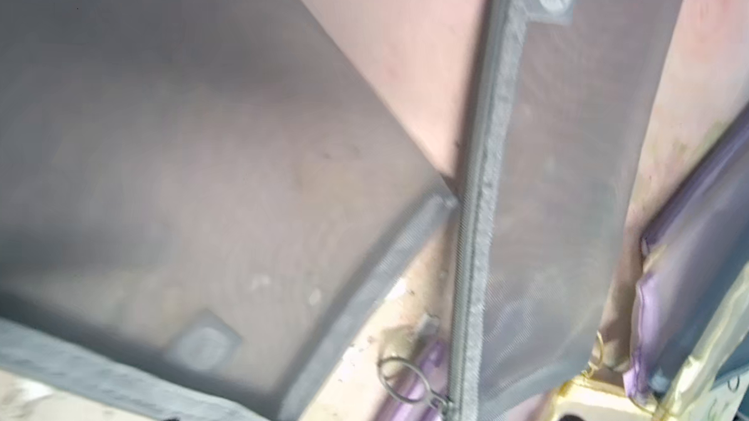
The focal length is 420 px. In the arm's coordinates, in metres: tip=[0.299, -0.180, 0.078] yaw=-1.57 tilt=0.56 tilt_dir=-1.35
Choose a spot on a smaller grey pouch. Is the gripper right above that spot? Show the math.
Smaller grey pouch: at (573, 127)
Where the gripper would land: (275, 278)
Error right in the picture ≈ 0.150 m
Error up in the picture ≈ 0.032 m
Picture right, in the arm's axes = (cos(yaw), sin(yaw)) = (cos(-1.57), sin(-1.57)) = (0.001, -1.000)
Picture up, in the arm's axes = (-sin(yaw), cos(yaw)) = (1.000, 0.001)
Move = error right · picture right + error up · picture up = 0.150 · (0.001, -1.000) + 0.032 · (1.000, 0.001) = (0.032, -0.150) m
Target = tip + move = (0.299, -0.180) + (0.032, -0.150) = (0.331, -0.330) m
Distance to move = √(0.032² + (-0.150)²) = 0.153 m
Lined up (within 0.02 m)? 0.153 ≥ 0.02, so no
